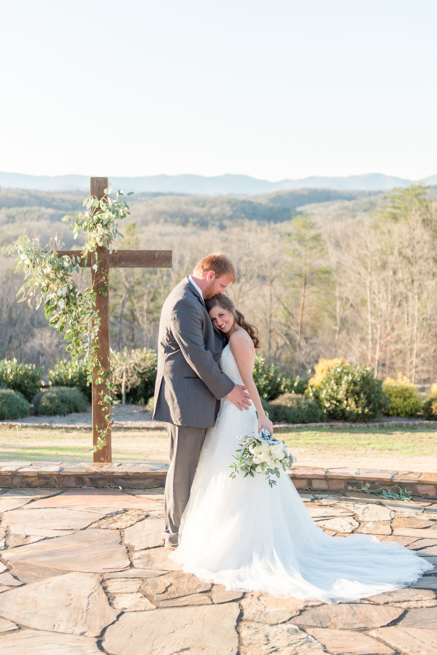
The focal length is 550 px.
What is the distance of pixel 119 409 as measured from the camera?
38.0ft

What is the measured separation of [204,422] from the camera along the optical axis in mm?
3344

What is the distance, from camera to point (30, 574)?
9.87ft

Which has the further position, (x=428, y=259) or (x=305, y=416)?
(x=428, y=259)

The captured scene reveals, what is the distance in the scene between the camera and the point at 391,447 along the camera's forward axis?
8.89 meters

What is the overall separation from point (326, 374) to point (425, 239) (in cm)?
1489

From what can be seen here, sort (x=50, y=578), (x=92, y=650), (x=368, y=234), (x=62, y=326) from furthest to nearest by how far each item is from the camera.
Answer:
(x=368, y=234) > (x=62, y=326) > (x=50, y=578) > (x=92, y=650)

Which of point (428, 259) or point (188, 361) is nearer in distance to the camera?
point (188, 361)

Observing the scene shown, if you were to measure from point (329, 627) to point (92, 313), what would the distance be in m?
3.07

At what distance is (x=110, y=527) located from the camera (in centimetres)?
370

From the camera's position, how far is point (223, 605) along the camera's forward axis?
8.86 feet

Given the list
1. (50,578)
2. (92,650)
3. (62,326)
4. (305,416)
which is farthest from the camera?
(305,416)

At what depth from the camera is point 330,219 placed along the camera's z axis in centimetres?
3597

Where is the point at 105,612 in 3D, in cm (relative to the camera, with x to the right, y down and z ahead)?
(-54, 137, 264)

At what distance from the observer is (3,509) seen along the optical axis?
13.1 ft

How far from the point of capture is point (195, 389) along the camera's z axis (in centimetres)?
337

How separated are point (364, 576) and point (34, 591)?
1.75m

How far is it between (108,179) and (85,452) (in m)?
4.28

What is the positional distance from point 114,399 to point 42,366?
7.51 meters

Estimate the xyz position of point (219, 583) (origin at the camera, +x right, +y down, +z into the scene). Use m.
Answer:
(0.00, 1.36, 2.93)

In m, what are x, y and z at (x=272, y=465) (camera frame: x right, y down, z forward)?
(0.31, 0.80, 3.20)

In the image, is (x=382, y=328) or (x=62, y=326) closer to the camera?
(x=62, y=326)

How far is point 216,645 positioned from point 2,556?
1.53 meters
